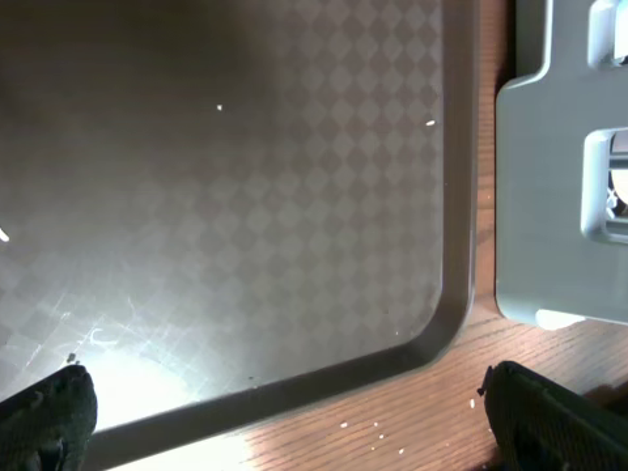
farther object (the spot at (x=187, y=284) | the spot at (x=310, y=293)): the spot at (x=310, y=293)
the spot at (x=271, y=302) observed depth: 230 mm
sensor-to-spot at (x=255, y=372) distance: 232 mm
